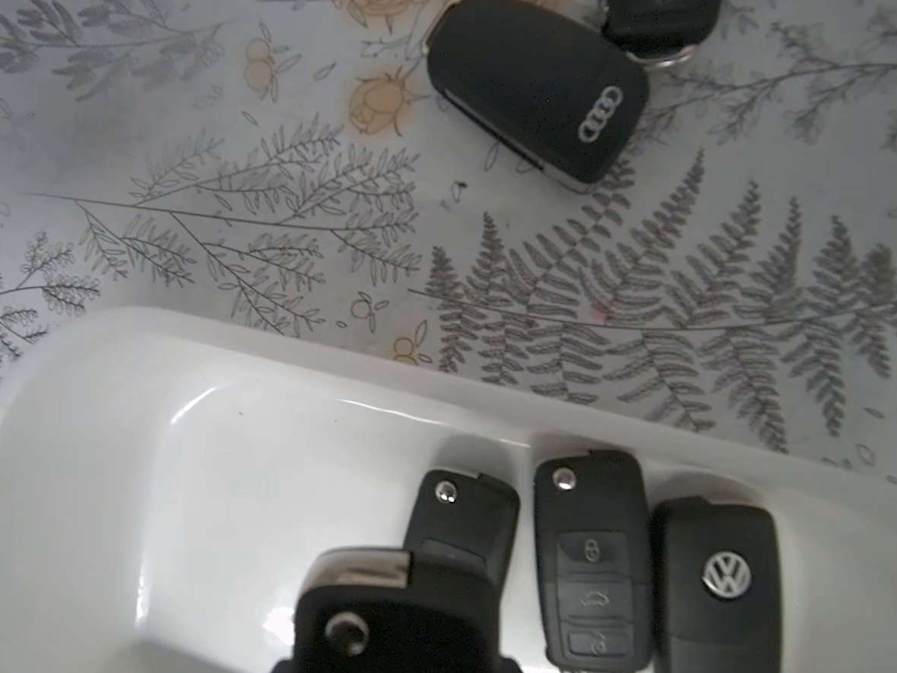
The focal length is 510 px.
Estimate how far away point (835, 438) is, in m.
0.159
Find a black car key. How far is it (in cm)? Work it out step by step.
Location: (531, 74)
Opposite edges: (441, 13), (627, 141)
Size in the image = sqrt((627 - 441)**2 + (141 - 13)**2) = 226 px
Real size ~ 6.7 cm
Depth = focal length * real size / size in the image = 510 * 6.7 / 226 = 15.1 cm
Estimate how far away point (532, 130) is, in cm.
15.2
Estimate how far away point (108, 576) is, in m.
0.186
